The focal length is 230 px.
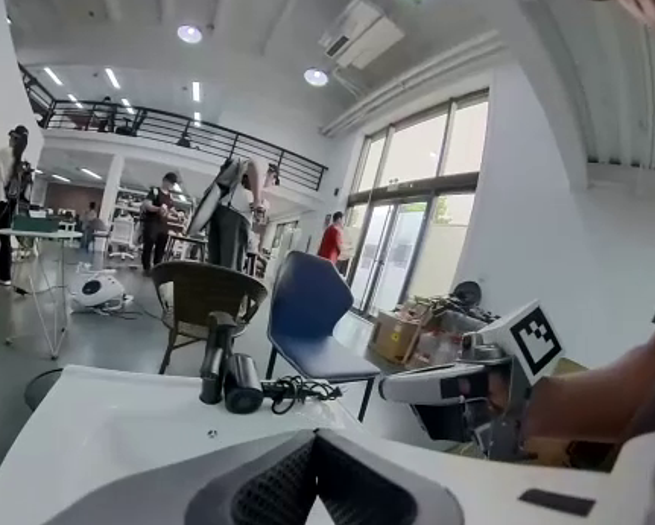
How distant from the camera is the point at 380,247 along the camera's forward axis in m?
4.491

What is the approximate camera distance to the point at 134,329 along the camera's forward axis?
139.0 centimetres

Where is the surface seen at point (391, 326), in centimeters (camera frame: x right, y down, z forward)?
(72.2, 69.5, 245.1)

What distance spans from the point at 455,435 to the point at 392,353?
2402 millimetres

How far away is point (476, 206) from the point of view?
267.8cm

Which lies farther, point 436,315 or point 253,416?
point 436,315

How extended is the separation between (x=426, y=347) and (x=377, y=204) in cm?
344.7

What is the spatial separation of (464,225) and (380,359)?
2.249 meters

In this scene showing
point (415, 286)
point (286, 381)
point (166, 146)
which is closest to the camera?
point (286, 381)

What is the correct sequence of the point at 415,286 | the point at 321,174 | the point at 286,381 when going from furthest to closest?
the point at 321,174 > the point at 415,286 > the point at 286,381

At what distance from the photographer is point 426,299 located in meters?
2.531

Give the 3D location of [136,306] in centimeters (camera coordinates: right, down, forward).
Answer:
(-188.9, 36.0, 180.5)

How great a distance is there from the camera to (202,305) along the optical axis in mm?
826

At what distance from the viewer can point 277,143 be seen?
572.6 cm

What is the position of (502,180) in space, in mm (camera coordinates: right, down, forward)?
(2080, -1059, 2428)

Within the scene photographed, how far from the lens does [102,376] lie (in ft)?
0.949

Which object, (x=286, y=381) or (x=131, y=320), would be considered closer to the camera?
(x=286, y=381)

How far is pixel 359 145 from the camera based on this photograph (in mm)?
5740

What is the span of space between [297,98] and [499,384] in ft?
23.145

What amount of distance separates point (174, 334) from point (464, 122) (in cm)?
479.5

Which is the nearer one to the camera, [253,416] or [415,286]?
[253,416]

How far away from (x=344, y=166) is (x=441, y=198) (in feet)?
9.656

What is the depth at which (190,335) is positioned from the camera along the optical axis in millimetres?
847
